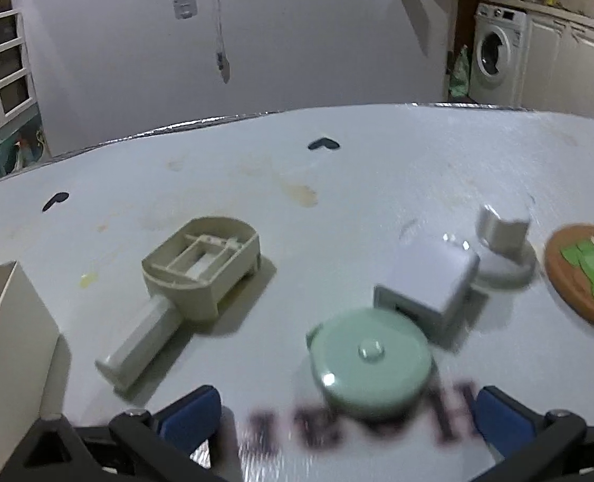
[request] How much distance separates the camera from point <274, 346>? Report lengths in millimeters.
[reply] Depth: 168mm.
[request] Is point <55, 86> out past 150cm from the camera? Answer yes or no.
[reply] No.
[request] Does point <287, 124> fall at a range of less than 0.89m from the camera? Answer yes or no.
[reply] Yes.
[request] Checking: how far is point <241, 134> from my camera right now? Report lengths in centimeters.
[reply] That's 36.5cm.
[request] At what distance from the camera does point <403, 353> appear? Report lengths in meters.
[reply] Estimated at 0.143m.
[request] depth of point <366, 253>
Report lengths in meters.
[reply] Point <366, 253> sits about 0.211m away.
